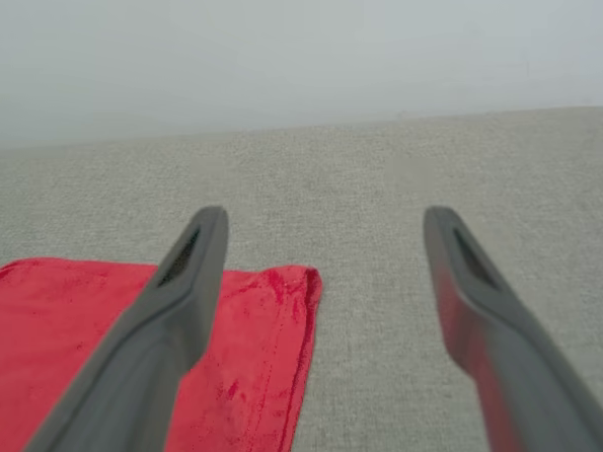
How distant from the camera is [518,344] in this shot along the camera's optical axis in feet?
0.24

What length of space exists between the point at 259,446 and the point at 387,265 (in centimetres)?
12.6

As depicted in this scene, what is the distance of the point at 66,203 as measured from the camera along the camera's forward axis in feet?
1.27

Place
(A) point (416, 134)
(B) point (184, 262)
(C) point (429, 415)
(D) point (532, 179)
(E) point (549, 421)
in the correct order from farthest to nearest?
(A) point (416, 134)
(D) point (532, 179)
(C) point (429, 415)
(B) point (184, 262)
(E) point (549, 421)

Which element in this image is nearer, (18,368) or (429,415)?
(429,415)

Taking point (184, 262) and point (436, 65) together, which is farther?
point (436, 65)

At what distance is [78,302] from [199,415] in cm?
11.2

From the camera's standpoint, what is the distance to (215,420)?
0.24 meters

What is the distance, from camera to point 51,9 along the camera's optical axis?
53.4 centimetres

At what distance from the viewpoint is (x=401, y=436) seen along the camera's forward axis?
226 mm

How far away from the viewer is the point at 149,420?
7.0 centimetres

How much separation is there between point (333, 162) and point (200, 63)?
0.27 metres

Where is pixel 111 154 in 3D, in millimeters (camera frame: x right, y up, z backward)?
(-171, 65, -448)

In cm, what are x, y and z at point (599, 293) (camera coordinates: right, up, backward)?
(16.5, -3.7, -27.0)

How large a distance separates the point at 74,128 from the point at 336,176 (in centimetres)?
42.2

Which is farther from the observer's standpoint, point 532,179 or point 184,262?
point 532,179

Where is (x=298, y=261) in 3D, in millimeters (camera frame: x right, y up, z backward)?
(-2, -22, -308)

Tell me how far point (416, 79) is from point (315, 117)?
0.13 metres

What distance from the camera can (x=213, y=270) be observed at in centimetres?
9.4

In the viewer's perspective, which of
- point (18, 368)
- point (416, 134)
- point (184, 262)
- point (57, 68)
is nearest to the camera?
point (184, 262)

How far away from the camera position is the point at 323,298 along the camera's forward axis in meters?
0.28

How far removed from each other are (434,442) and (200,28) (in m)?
0.48

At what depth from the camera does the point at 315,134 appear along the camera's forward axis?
443 mm
